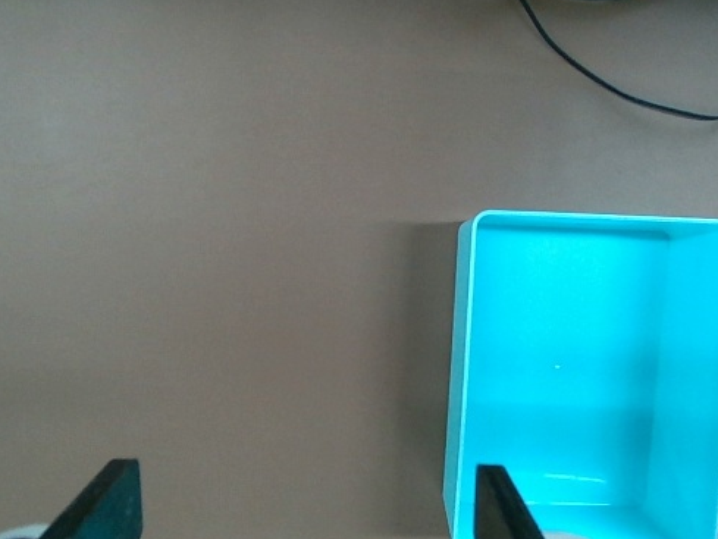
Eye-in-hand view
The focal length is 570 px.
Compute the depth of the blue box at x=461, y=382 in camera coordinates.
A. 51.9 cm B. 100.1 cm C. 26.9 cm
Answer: A.
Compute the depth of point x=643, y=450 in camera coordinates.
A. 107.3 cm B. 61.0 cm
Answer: B.
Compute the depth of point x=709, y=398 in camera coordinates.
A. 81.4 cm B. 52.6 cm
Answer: B.
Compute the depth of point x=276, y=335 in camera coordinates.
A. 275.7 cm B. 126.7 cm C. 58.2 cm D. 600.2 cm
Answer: C.
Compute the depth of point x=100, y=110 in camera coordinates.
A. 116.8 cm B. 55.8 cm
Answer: B.
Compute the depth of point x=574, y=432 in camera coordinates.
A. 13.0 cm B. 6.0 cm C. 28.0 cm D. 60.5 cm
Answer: D.
